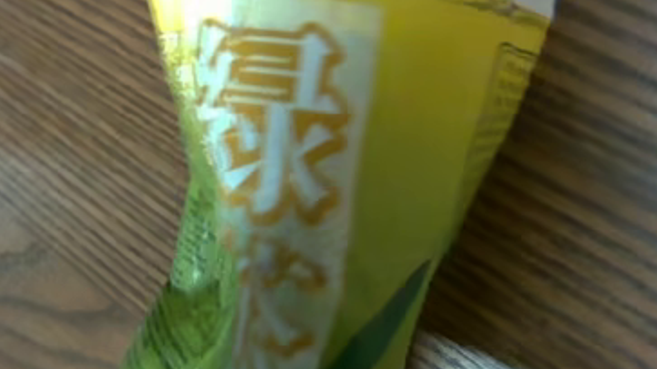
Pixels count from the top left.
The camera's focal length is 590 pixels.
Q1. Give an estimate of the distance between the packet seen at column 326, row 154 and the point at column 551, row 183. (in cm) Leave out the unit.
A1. 4.6

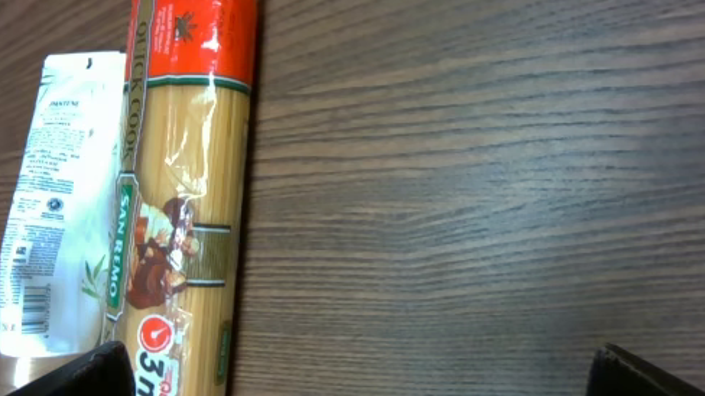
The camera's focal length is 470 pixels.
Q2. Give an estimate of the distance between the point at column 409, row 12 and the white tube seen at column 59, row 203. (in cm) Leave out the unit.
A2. 22.5

